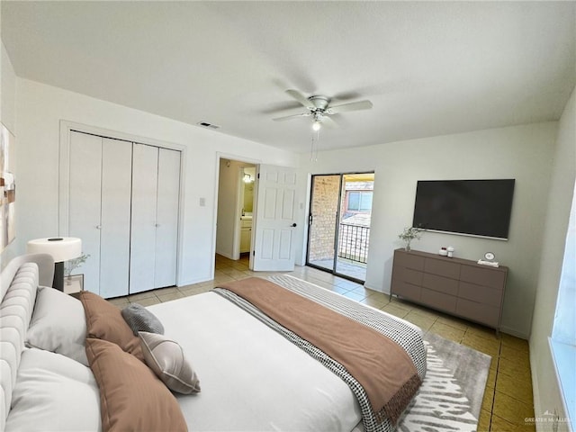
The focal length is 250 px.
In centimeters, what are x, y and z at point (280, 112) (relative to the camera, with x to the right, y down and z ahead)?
(-9, -123, 297)

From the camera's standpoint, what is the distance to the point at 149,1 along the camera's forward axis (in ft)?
4.57

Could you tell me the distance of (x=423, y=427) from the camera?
1.58 meters

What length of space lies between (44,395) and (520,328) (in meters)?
4.11

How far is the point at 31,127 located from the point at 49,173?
466 mm

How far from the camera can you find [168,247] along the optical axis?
3672mm

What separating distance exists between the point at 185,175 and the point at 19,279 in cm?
251

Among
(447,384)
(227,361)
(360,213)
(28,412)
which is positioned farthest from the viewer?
(360,213)

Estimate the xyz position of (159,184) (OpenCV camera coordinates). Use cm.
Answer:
(-180, -45, 349)

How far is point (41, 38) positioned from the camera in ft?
5.83

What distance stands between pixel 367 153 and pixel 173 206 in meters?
3.29

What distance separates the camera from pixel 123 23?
62.2 inches

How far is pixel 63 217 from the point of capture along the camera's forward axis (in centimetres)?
276

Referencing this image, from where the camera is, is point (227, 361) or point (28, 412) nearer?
point (28, 412)

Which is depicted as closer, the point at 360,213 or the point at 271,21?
the point at 271,21

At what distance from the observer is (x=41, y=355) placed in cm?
95

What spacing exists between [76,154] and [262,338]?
2.98 metres

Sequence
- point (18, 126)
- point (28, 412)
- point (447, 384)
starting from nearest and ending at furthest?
point (28, 412)
point (447, 384)
point (18, 126)

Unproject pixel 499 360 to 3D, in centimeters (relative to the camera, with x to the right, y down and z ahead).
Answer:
(202, 138, 238)

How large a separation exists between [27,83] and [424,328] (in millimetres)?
4962

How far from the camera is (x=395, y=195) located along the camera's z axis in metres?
3.98

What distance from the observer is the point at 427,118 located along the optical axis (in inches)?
113

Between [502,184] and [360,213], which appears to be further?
[360,213]
